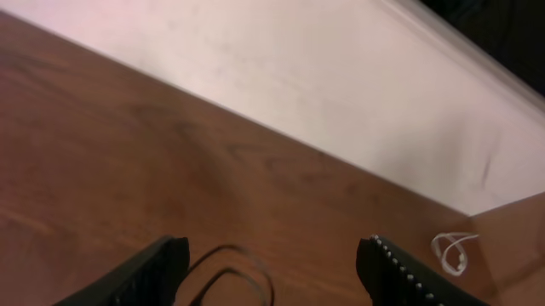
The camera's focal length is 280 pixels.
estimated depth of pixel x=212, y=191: 519 millimeters.
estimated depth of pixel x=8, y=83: 438 millimeters.
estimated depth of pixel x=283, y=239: 543 millimeters.
